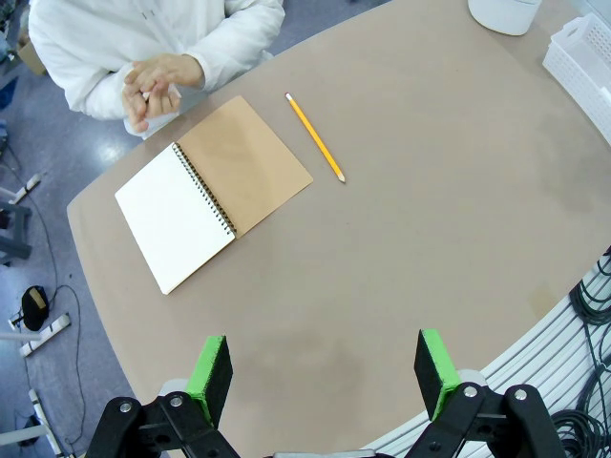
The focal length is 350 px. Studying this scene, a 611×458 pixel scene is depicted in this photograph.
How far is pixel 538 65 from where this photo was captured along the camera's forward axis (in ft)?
1.586

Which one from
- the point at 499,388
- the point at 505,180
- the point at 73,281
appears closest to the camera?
the point at 505,180

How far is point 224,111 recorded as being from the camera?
54.1 centimetres

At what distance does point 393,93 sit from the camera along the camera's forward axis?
20.01 inches

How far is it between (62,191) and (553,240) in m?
2.176

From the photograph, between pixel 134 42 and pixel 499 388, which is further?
pixel 499 388

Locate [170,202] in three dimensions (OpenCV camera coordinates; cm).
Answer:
(-21.1, -4.8, 51.8)

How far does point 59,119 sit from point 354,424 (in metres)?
2.397

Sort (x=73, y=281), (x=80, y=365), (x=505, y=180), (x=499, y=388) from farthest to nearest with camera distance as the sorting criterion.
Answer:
(x=73, y=281), (x=80, y=365), (x=499, y=388), (x=505, y=180)

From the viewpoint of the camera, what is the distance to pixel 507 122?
1.544 ft

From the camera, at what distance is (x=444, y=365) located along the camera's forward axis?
0.104 meters

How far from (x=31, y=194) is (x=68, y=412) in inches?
52.82

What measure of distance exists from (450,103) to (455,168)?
11.4 cm

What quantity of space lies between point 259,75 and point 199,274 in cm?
34.5

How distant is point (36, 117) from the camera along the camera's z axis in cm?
185.3

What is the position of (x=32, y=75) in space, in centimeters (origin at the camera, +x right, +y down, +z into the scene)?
(-224.9, -130.2, 200.5)

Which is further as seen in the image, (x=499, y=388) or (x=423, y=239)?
(x=499, y=388)

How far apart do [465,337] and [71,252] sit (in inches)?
73.37

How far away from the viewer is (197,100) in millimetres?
595

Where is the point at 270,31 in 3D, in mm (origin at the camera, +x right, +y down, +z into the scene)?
(-62, -367, 557)

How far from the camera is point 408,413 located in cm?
40.7

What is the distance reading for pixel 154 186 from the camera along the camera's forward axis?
0.529 meters

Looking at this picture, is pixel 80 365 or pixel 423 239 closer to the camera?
pixel 423 239
